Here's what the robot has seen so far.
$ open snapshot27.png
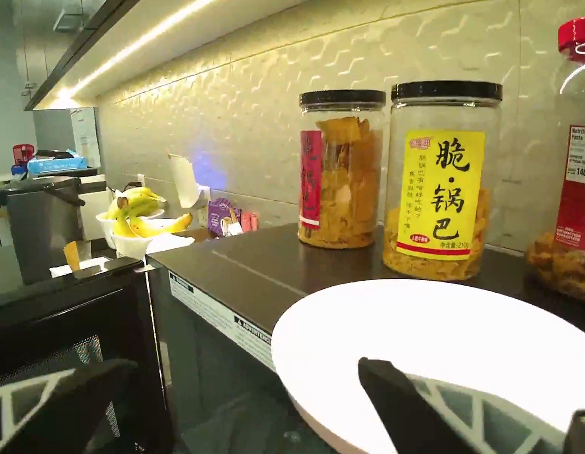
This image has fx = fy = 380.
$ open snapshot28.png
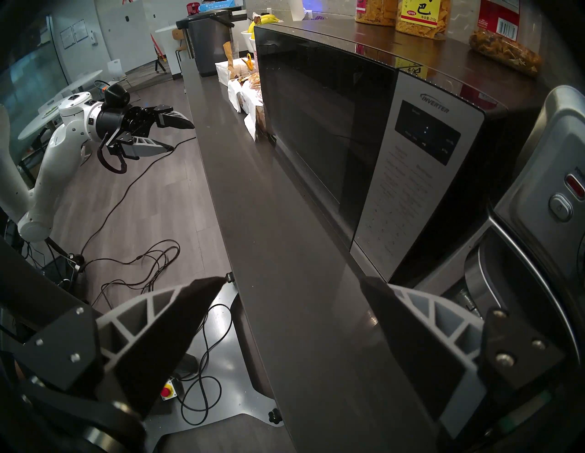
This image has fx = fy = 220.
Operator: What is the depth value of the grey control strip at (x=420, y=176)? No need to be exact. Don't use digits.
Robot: nineteen centimetres
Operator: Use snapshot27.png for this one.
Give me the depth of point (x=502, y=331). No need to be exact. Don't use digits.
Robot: twenty-four centimetres
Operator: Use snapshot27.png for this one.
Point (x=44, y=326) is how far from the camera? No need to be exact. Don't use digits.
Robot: thirty-one centimetres
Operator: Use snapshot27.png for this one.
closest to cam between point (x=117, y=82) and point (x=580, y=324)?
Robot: point (x=580, y=324)
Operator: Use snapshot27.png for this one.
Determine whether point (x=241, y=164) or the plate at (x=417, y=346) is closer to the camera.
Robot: the plate at (x=417, y=346)
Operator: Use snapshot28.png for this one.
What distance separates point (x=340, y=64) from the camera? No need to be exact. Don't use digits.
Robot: twenty-four centimetres
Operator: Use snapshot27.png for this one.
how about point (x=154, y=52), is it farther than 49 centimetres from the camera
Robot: yep
